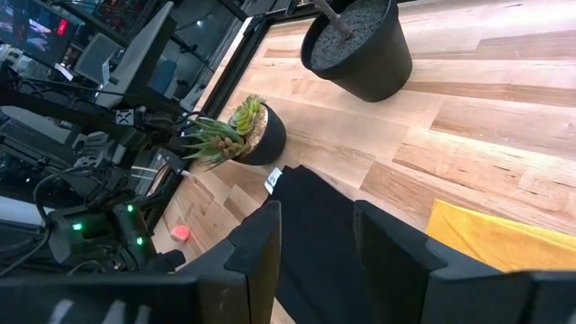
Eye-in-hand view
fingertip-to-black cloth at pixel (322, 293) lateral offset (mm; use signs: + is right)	20
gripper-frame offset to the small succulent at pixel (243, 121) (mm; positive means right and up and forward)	[-88, -42, 345]
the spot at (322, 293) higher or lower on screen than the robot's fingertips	lower
